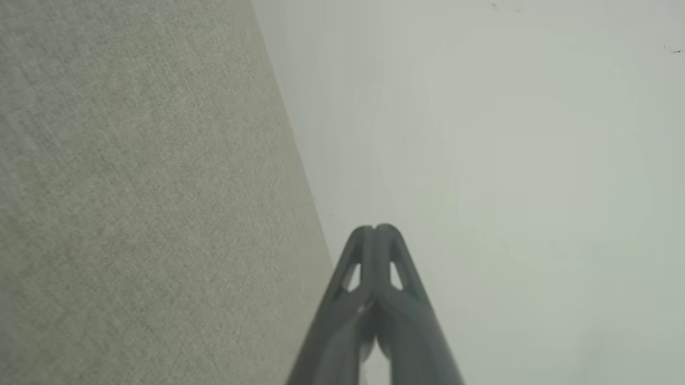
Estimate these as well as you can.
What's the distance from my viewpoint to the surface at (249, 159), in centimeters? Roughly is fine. 31
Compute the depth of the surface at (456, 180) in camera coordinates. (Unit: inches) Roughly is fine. 26
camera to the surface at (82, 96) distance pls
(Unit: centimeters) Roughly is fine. 18
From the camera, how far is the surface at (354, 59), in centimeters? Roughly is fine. 58
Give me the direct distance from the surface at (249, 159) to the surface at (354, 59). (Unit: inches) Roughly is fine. 13
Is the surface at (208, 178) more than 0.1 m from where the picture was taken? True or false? True.
